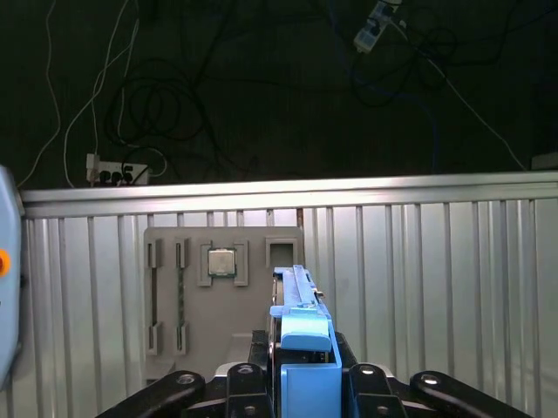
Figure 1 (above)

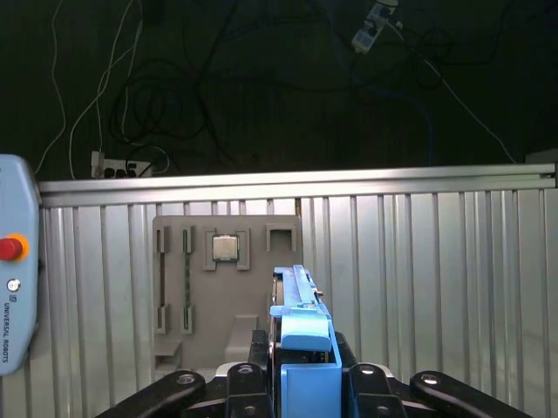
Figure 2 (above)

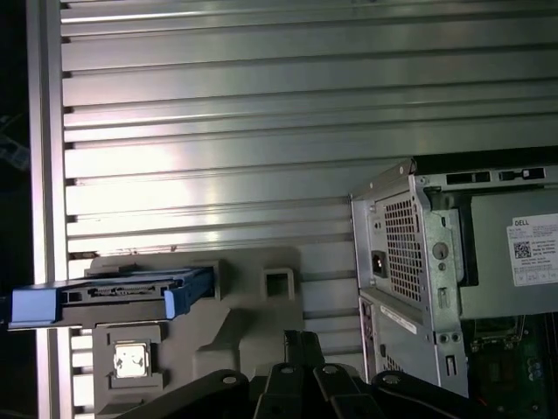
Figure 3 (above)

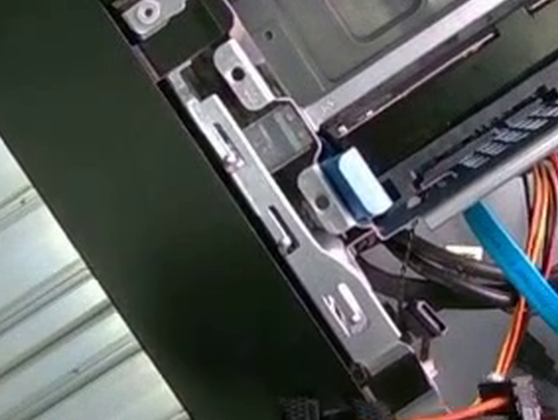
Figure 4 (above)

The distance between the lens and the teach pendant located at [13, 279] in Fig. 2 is 0.5 m.
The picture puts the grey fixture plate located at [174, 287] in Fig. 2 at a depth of 0.5 m.
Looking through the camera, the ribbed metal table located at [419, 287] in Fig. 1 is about 0.5 m away.
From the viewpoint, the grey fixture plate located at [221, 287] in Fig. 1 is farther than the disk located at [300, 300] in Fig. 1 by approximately 0.3 m.
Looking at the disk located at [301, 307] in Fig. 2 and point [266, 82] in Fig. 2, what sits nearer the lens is the disk located at [301, 307] in Fig. 2.
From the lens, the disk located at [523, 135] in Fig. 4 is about 0.2 m away.
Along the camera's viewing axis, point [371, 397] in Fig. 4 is 0.2 m out.
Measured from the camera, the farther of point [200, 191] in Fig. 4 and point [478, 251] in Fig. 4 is point [478, 251] in Fig. 4.
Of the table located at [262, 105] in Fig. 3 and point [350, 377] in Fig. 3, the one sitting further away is the table located at [262, 105] in Fig. 3.
